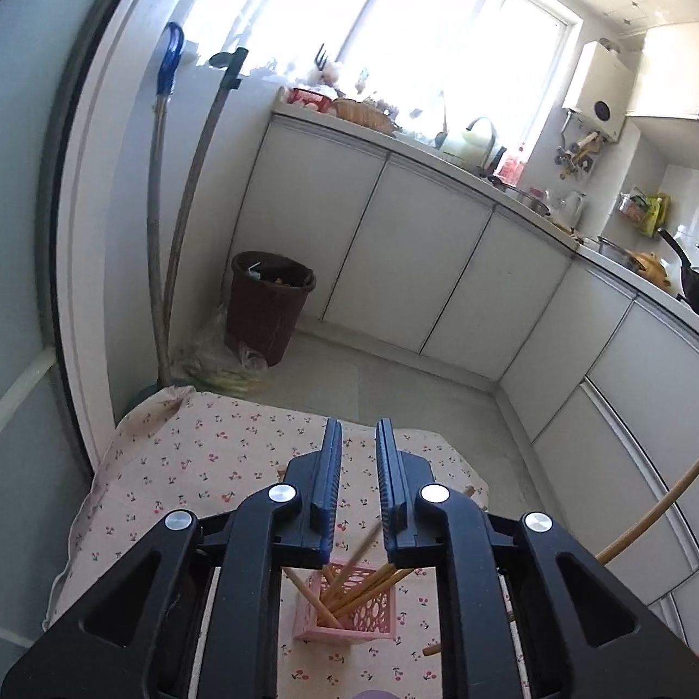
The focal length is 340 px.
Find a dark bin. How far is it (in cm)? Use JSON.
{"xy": [263, 307], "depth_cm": 89.7}
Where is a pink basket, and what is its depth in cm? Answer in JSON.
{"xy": [371, 621], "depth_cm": 24.7}
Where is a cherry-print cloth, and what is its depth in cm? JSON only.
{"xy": [190, 449], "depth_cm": 40.7}
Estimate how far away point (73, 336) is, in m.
0.227
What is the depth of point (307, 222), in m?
1.053
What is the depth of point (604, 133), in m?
1.144
